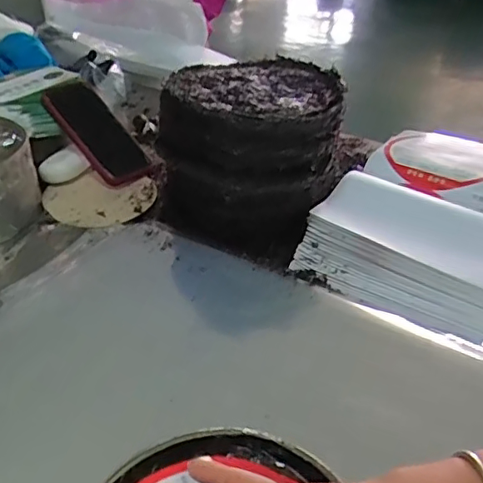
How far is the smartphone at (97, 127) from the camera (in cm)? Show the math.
Edge pixels: (58, 85), (136, 181)
True size across the view ≈ 17.1 cm
Size in the image = √((136 − 58)² + (181 − 85)²) = 124 px
Focal length ≈ 550 px
Distance from the camera = focal length × true size ÷ size in the image = 550 × 17.1 ÷ 124 = 75.8 cm
